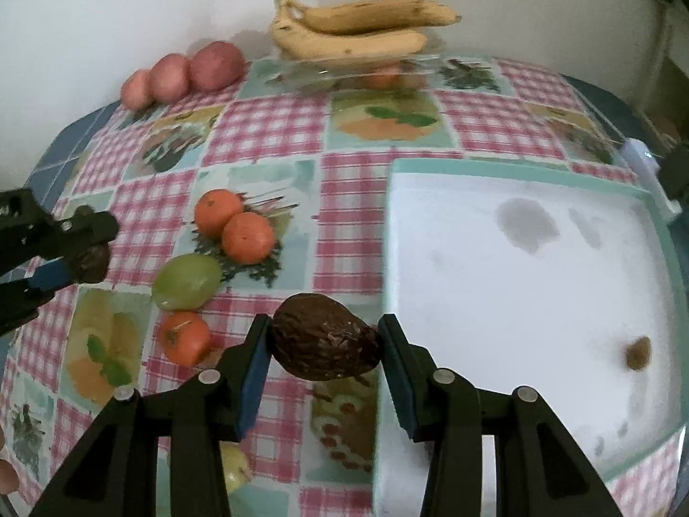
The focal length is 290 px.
Checking: how far is the white tray at x=520, y=273 from my camera right now?
(A) 10cm (B) 17cm
Answer: B
Quick check: width of the orange at x=248, y=240?
(A) 5cm (B) 4cm
Answer: B
Could you estimate how far the green fruit at x=187, y=279 is from the camera?
(A) 33cm (B) 17cm
Answer: B
camera to the orange at x=248, y=240 distance pls
(A) 18cm (B) 77cm (C) 38cm (D) 9cm
Answer: A
